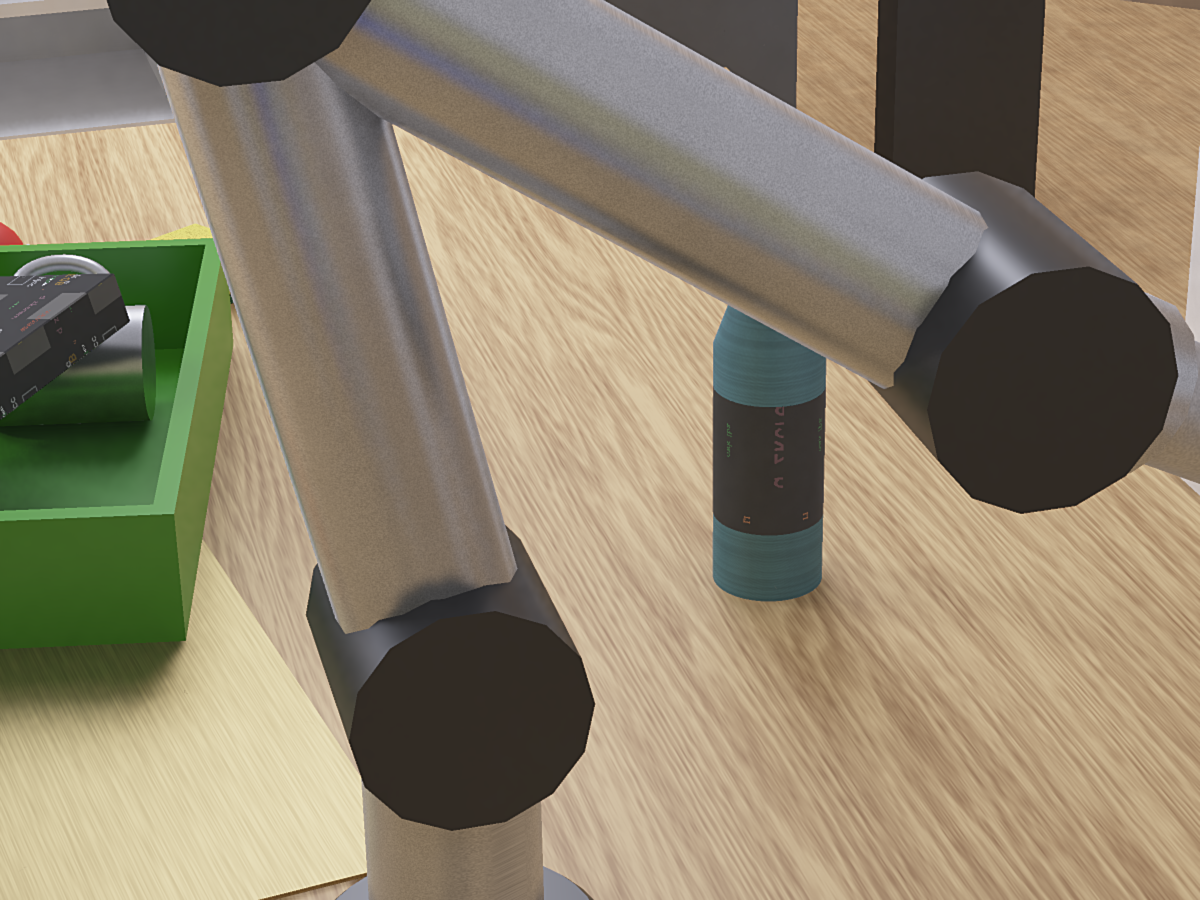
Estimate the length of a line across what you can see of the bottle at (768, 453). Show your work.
Actual span ≈ 5.9 cm
Edge pixels: (713, 453), (824, 453)
Span in the image = 824 - 713 = 111 px
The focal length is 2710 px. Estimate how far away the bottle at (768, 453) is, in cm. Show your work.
Depth = focal length × actual span / span in the image = 2710 × 5.9 / 111 = 144.0 cm
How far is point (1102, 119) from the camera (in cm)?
413.5
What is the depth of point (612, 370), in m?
1.742
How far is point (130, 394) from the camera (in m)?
1.634
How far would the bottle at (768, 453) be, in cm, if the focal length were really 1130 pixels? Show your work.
Depth = focal length × actual span / span in the image = 1130 × 5.9 / 111 = 60.1 cm
